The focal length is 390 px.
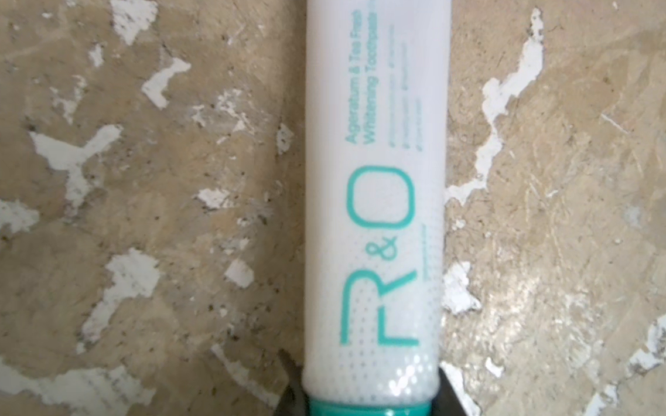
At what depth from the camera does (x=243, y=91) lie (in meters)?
0.12

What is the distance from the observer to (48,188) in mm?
116

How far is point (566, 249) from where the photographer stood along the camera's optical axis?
129 mm

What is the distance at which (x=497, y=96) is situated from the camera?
0.442ft

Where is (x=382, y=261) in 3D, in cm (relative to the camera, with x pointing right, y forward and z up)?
(1.0, 8.0, -1.0)

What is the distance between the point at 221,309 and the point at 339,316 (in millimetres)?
49

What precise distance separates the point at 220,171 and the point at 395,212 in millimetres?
61

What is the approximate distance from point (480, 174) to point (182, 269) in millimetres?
96

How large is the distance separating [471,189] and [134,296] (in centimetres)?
10.4

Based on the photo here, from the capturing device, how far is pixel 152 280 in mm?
115

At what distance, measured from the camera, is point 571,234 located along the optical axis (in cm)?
13.0

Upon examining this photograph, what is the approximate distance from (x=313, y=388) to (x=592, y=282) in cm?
10.5

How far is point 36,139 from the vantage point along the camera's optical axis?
0.385 ft

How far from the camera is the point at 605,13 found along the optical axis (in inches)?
5.75

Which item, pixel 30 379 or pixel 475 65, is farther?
pixel 475 65

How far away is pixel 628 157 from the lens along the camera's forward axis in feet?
0.45

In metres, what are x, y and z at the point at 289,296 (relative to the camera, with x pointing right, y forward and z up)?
(-0.012, 0.118, -0.023)

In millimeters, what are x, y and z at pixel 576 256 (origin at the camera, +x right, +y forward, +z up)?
(84, 129, -15)

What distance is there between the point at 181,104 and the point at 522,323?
0.12 metres

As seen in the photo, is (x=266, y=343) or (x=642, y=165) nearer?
(x=266, y=343)

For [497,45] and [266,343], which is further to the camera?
[497,45]
